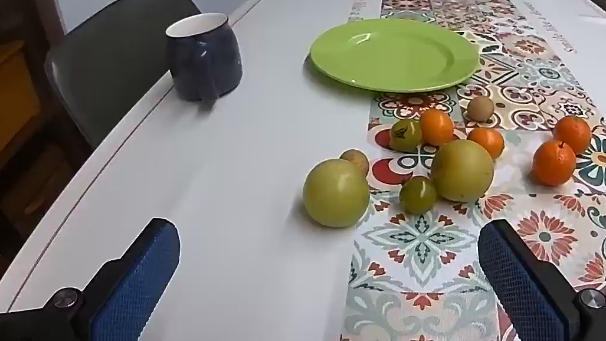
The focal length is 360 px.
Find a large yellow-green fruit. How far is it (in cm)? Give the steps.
Location: (462, 169)
Endpoints: (462, 139), (462, 202)
Span in the image = 202 - 139 = 63 px
Actual span ≈ 4.7 cm
Depth = focal length · actual span / span in the image = 360 · 4.7 / 63 = 26.9 cm
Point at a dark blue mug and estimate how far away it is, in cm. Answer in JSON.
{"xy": [203, 49], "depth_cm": 37.3}
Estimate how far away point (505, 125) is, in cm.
35.1
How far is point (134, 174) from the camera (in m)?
0.320
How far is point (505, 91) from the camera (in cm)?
40.5
